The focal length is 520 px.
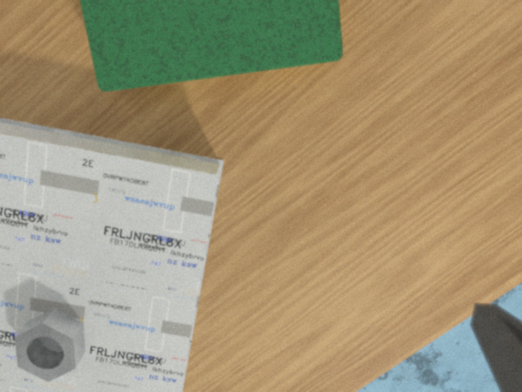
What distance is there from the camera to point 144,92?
9.42 inches

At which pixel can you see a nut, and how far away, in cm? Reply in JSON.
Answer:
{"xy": [45, 357], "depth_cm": 23.7}

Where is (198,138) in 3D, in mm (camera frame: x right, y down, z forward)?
(-30, -27, 245)

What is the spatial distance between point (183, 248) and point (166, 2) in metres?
0.102

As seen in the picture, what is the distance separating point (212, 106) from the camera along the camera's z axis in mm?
241

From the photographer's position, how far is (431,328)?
273 mm

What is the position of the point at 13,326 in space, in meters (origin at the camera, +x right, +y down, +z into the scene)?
(-0.114, 0.060, 0.239)

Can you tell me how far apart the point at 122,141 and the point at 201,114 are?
40 mm

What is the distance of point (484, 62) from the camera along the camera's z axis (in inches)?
9.27

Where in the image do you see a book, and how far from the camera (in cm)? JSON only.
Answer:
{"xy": [67, 251], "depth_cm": 22.9}

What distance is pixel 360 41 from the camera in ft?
0.764

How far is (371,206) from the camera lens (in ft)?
0.835

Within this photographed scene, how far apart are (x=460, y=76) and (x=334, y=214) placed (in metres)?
0.086

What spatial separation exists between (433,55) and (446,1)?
0.077 feet

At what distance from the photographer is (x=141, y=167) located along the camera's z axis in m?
0.218

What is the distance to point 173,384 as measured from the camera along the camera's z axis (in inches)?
9.75
